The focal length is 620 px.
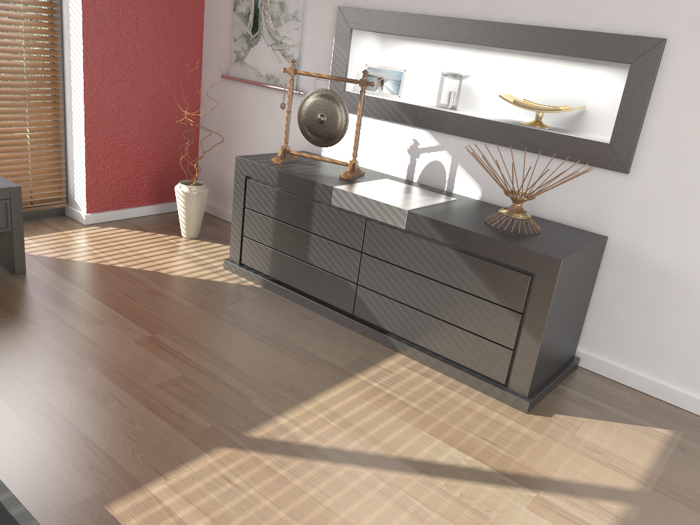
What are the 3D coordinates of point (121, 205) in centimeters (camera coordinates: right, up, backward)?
(-141, 35, -382)

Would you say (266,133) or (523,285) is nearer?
(523,285)

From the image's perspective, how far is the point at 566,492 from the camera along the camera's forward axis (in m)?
1.92

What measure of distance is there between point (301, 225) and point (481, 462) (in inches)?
54.1

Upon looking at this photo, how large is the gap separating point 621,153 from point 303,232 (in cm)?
139

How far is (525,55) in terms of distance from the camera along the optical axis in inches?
114

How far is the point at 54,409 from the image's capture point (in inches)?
78.2

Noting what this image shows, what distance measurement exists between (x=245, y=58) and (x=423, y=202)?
5.54 ft

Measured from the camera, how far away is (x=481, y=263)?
2.33 m

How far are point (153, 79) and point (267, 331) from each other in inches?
76.2

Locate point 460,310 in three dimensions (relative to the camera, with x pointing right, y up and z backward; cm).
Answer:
(43, -19, -243)

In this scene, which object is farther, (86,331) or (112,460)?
(86,331)

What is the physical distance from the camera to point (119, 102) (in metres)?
3.60

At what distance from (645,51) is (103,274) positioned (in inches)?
101

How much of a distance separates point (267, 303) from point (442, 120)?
120cm

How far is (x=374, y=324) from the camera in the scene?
9.03 feet

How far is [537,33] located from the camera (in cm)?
257

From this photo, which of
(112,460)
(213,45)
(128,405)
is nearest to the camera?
(112,460)

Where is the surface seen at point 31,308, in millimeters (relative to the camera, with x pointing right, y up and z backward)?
(-1340, -195, -2601)

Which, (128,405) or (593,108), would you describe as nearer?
(128,405)

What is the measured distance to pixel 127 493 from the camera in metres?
1.68

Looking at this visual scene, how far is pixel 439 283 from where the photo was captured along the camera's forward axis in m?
2.47

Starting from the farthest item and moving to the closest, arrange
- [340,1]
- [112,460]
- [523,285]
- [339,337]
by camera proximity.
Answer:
1. [340,1]
2. [339,337]
3. [523,285]
4. [112,460]
